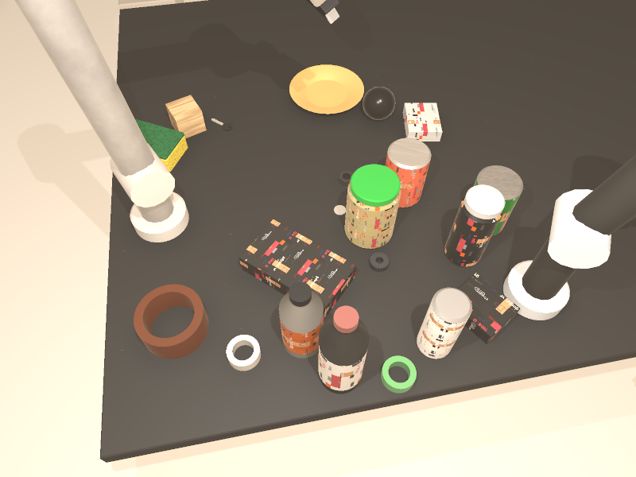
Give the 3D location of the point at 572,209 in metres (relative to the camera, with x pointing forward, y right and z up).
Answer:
(0.664, 0.332, 0.038)

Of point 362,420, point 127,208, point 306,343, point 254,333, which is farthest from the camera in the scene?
point 362,420

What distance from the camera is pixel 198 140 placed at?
3.388 ft

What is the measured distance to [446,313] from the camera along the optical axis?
0.67 metres

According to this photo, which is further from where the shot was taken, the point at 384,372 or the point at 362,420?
the point at 362,420

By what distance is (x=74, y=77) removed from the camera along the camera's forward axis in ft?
2.01

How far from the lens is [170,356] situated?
76.2cm

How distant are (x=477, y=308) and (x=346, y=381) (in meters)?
0.24

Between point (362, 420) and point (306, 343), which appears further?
point (362, 420)

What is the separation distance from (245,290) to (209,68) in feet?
1.93

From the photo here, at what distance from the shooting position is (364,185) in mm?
794

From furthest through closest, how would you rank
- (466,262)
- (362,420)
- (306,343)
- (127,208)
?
(362,420)
(127,208)
(466,262)
(306,343)

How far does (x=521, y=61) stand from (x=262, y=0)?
2.174ft

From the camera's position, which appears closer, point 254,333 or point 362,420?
point 254,333

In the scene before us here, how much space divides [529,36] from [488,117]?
1.066 ft

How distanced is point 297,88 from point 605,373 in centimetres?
132.0

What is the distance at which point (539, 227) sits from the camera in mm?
912

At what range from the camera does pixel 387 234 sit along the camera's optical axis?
0.86 metres

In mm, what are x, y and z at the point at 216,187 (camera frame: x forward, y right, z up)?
(963, -192, 97)

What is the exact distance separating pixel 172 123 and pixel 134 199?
0.31 m

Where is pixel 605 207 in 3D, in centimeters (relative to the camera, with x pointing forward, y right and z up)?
(60.9, 34.4, 3.8)

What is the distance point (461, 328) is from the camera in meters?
0.69

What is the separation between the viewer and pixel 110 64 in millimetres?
2484
